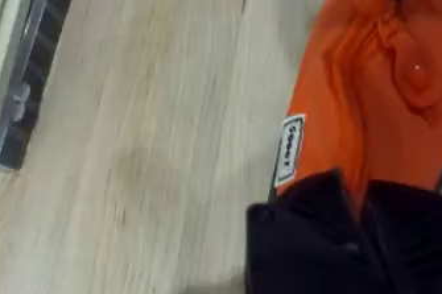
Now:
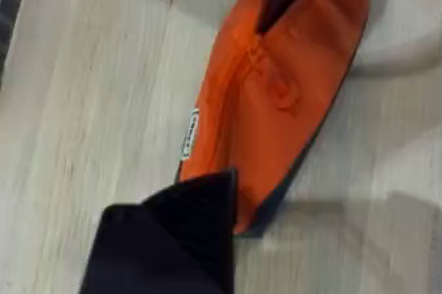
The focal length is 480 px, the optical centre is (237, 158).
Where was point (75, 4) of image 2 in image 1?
[128, 20]
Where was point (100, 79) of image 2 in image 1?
[159, 104]
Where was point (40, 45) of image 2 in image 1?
[85, 69]
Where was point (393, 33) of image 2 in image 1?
out of view
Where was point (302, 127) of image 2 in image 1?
out of view
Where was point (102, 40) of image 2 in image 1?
[160, 58]
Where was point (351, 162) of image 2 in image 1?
out of view
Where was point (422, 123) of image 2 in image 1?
out of view
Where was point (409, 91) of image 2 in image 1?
out of view
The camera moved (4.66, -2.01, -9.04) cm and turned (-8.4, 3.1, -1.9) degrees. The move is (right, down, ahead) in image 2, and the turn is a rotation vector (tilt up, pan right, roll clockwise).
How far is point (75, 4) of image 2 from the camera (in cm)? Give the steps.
Same point in image 1: (128, 20)
Lens distortion: small
Without the rotation = (128, 20) rotated by (8.4, -3.1, 1.9) degrees = (99, -67)
Shift in y = -67 - 4 = -71 px
Pixels from centre = -67 - 158 = -225 px
Depth = (focal length * move down - pixels from centre * move ahead) / shift = (480 * (-2.01) - (-225) * (-9.04)) / (-71) = (-964.8 - 2034) / (-71) = -2998.8 / (-71) = 42.2 cm
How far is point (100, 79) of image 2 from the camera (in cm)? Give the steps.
Same point in image 1: (159, 104)
Lens distortion: small
Without the rotation = (159, 104) rotated by (8.4, -3.1, 1.9) degrees = (133, 27)
Shift in y = 27 - 79 = -52 px
Pixels from centre = 27 - 158 = -131 px
Depth = (focal length * move down - pixels from centre * move ahead) / shift = (480 * (-2.01) - (-131) * (-9.04)) / (-52) = (-964.8 - 1184.24) / (-52) = -2149.04 / (-52) = 41.3 cm
